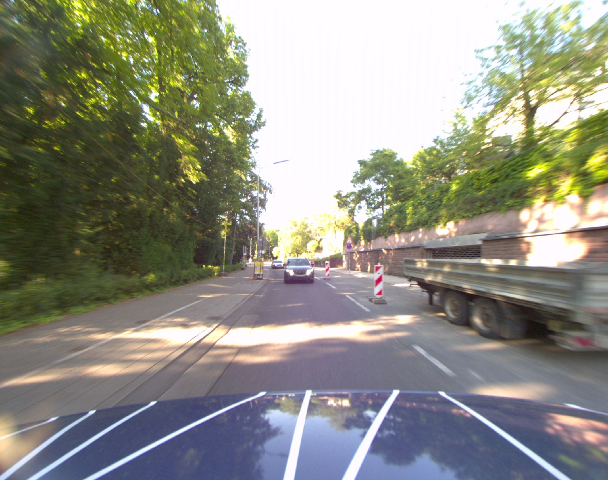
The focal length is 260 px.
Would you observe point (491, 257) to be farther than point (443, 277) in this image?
Yes

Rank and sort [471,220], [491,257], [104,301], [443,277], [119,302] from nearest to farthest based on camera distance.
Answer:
1. [443,277]
2. [104,301]
3. [119,302]
4. [491,257]
5. [471,220]

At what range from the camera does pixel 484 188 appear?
12.7m

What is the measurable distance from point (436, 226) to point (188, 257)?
14.7 meters

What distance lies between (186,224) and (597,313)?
15.6m

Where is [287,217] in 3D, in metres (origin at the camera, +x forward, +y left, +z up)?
(77.85, 4.70, 6.25)

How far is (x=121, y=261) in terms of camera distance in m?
9.77

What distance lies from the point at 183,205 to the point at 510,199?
14.8 m

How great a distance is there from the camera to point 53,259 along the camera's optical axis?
6.44 meters

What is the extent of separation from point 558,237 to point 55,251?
1409 centimetres

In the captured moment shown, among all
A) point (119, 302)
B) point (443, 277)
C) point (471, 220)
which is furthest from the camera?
point (471, 220)

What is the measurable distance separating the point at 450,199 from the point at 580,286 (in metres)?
14.0

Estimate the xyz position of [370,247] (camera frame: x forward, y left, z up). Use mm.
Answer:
(28103, -7342, -858)

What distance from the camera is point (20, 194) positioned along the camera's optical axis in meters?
5.79

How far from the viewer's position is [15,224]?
550 cm

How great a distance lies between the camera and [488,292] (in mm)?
4484

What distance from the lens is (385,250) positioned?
2285 cm

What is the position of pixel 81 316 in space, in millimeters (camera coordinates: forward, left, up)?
(6312, 5445, -1903)

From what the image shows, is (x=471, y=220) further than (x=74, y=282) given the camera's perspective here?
Yes

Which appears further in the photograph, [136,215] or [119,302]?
[136,215]

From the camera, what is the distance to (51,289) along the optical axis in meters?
6.75

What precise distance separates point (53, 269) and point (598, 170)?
48.6ft

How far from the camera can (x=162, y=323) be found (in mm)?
6188
